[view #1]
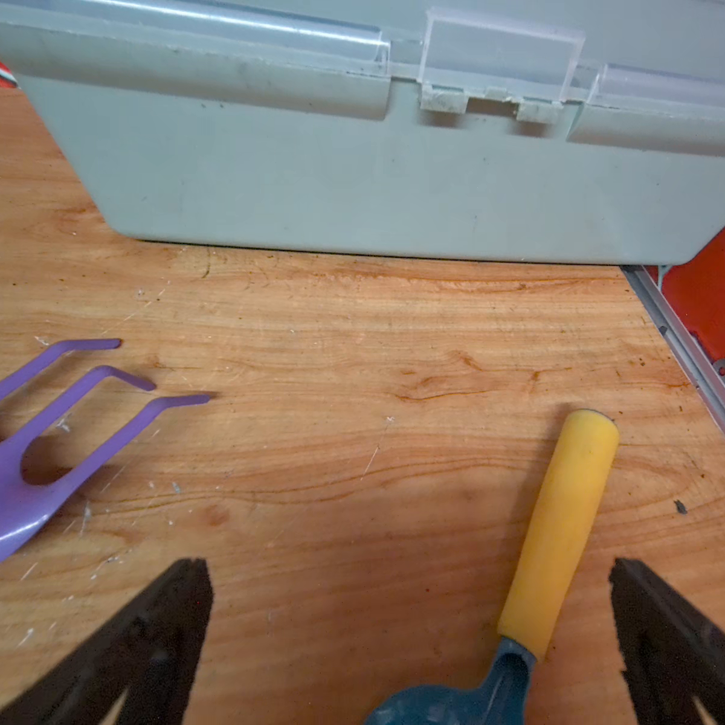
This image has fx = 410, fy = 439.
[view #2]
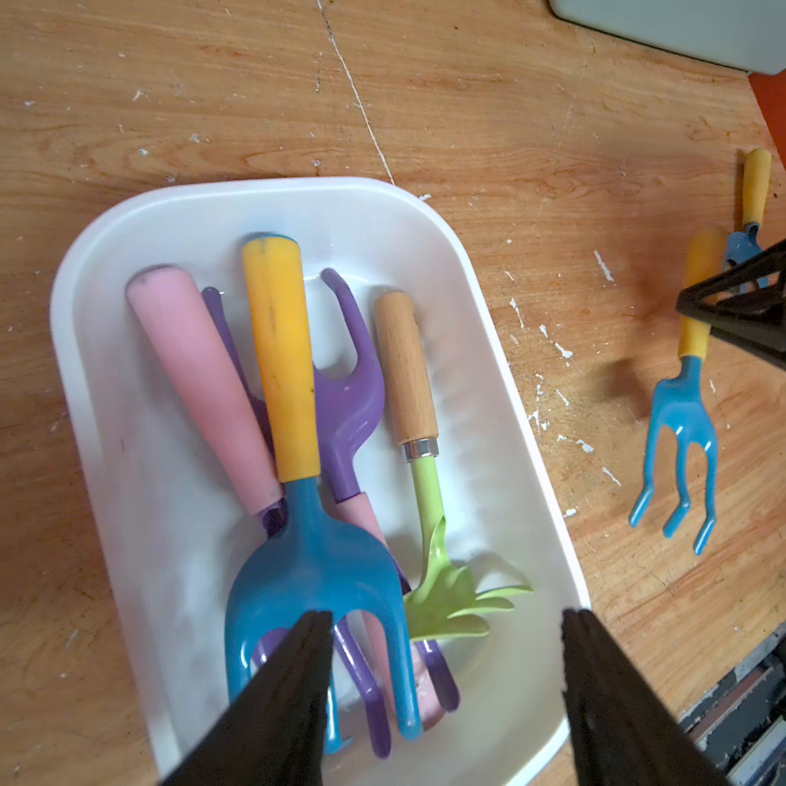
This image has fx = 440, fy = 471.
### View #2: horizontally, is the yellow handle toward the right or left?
left

